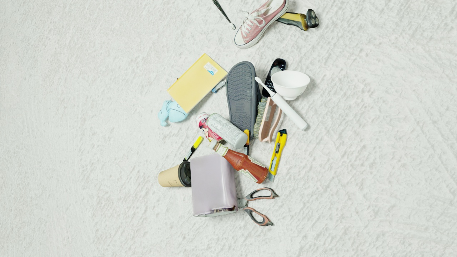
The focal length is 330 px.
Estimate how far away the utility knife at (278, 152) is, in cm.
104.9
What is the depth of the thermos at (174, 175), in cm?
118.1
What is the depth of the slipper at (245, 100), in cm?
109.9
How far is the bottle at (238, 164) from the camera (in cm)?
103.7
